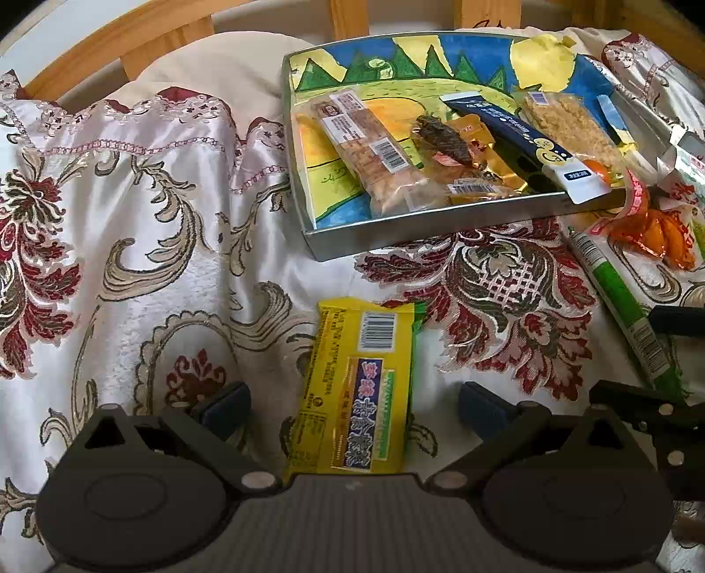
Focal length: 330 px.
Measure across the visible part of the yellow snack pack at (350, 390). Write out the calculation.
Real size ≈ 4.9 cm
Edge pixels: (305, 384), (409, 399)
Size in the image = √((409 − 305)² + (399 − 384)²) = 105 px
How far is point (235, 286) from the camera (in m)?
0.199
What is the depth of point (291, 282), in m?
0.200
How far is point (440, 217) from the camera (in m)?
0.187
